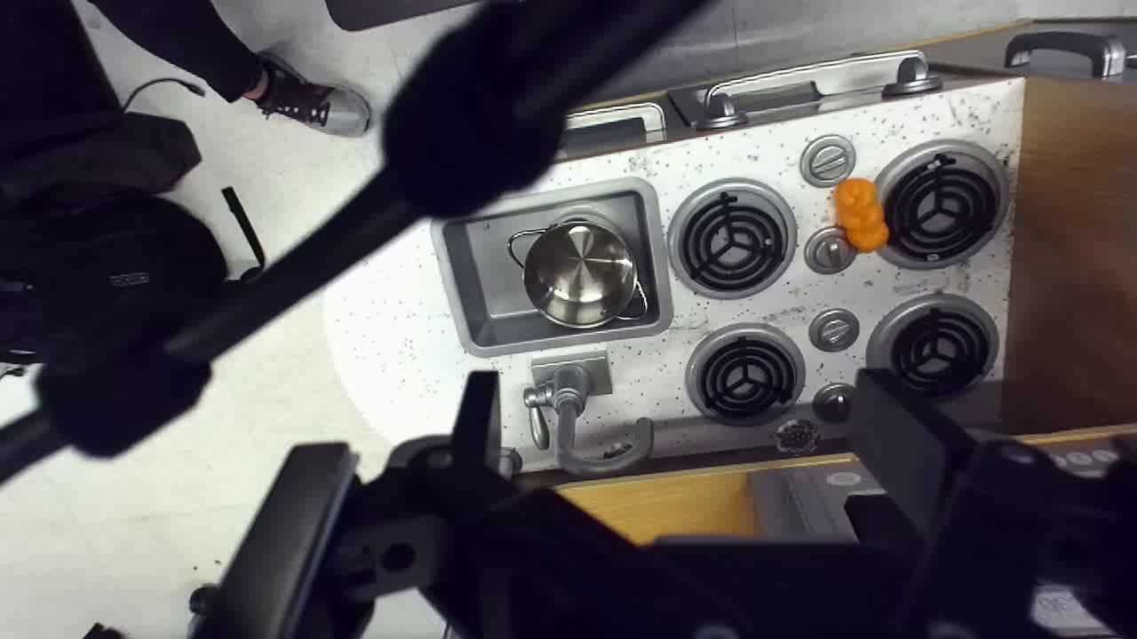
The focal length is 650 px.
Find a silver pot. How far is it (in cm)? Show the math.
Pixel: (582, 273)
Edge pixels: (525, 288), (635, 261)
Size in the image = sqrt((635 - 525)**2 + (288 - 261)**2) = 113 px
Real size ~ 13.2 cm
Distance = focal length * real size / size in the image = 650 * 13.2 / 113 = 75.9 cm
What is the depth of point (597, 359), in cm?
77.6
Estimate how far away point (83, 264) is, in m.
1.228
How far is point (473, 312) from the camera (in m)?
0.776
